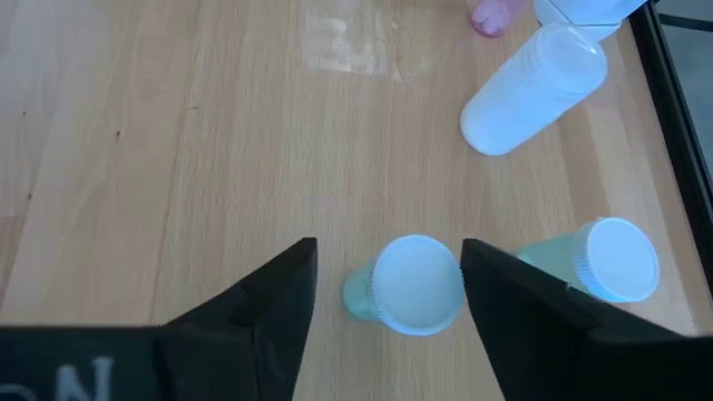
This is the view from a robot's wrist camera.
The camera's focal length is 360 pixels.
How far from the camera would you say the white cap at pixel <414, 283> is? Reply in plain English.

The z-distance from the camera to the white cap at pixel <414, 283> is 9.5cm.

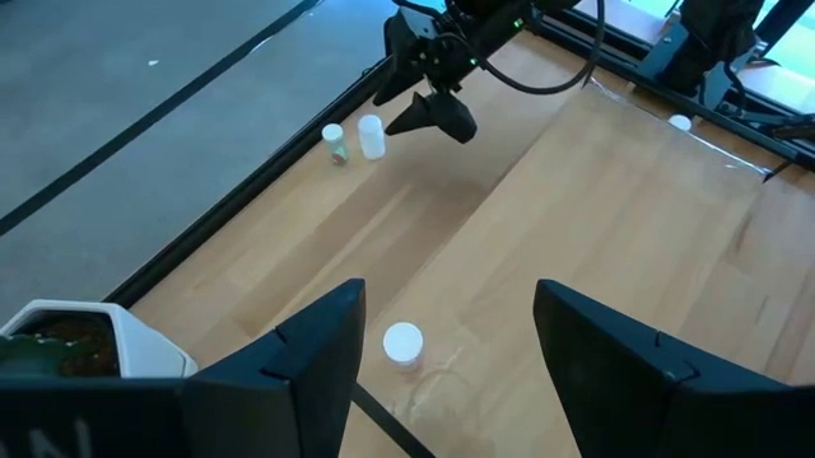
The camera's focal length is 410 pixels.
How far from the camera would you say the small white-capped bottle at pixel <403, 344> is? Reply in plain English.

The z-distance from the camera to the small white-capped bottle at pixel <403, 344> is 27.3cm.

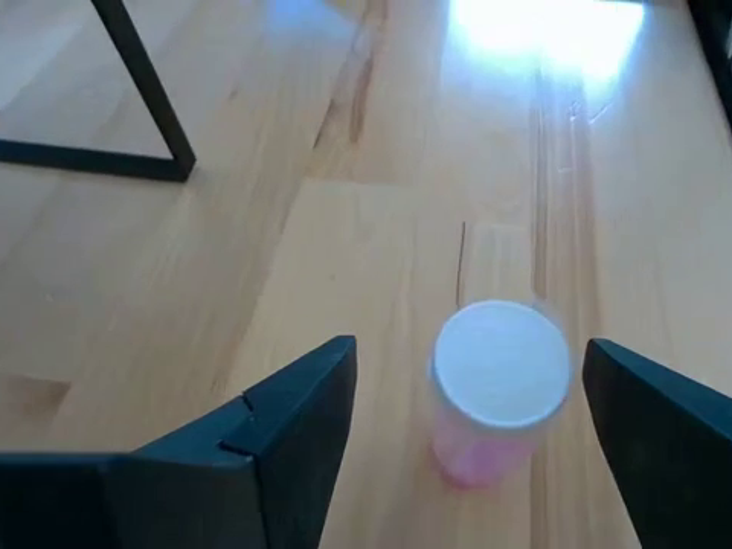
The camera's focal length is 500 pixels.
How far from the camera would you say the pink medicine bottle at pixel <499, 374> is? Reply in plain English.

The z-distance from the camera to the pink medicine bottle at pixel <499, 374> is 9.5cm.

